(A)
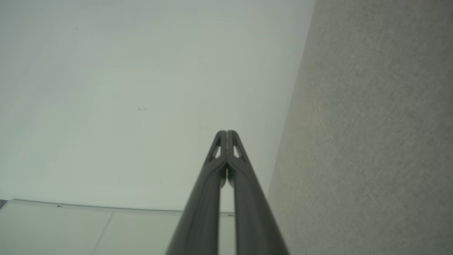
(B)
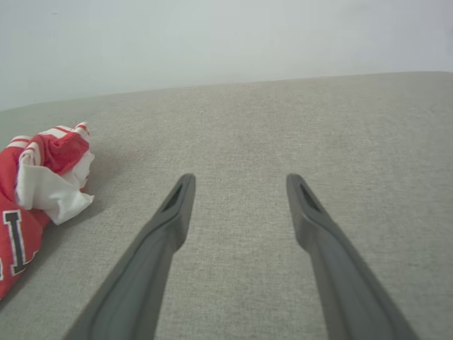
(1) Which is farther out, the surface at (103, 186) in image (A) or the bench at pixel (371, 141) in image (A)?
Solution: The surface at (103, 186) in image (A) is further away.
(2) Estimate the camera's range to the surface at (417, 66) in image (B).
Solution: That's 0.48 meters.
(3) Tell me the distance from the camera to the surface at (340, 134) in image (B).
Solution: About 0.26 meters.
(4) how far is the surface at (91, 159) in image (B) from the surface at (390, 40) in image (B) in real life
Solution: roughly 0.59 meters
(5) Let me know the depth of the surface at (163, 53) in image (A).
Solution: It's about 0.52 meters away.
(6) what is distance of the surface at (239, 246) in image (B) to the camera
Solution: Its depth is about 0.19 meters.
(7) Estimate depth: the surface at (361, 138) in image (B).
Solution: About 0.25 meters from the camera.
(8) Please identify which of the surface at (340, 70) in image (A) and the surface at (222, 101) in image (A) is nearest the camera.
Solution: The surface at (340, 70) in image (A), I think.
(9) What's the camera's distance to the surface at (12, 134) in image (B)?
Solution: It's 0.42 meters away.
